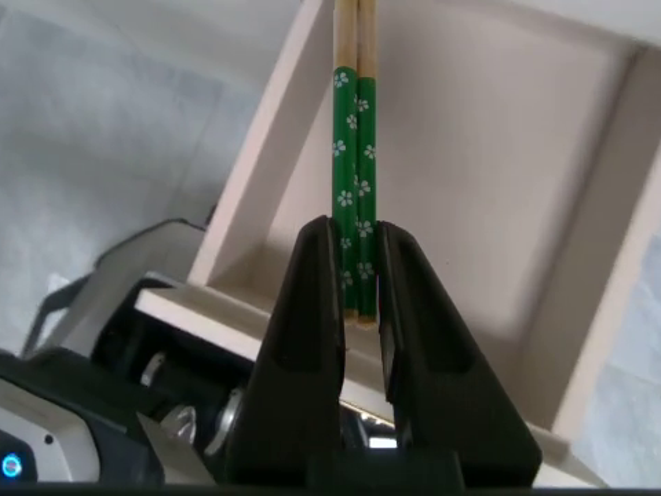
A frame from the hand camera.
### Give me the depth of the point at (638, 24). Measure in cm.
Approx. 35.3cm

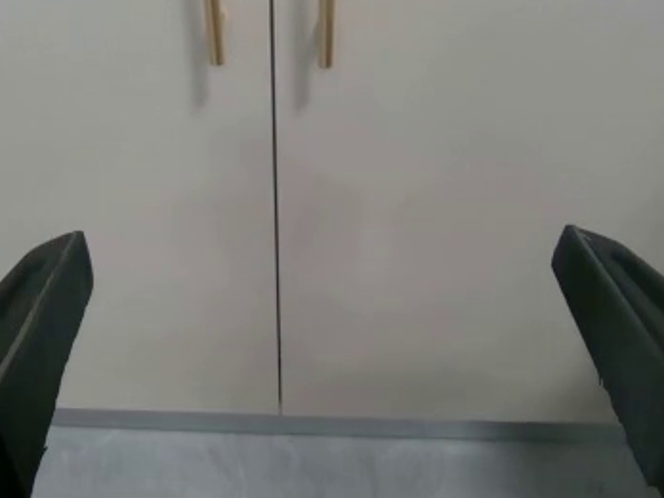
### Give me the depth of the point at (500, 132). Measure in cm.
Approx. 55.0cm

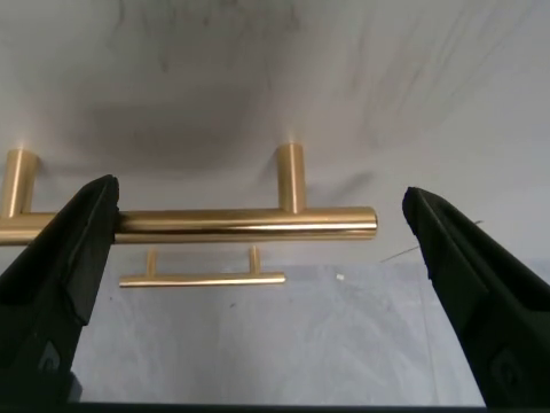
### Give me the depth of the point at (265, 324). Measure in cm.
Approx. 52.1cm

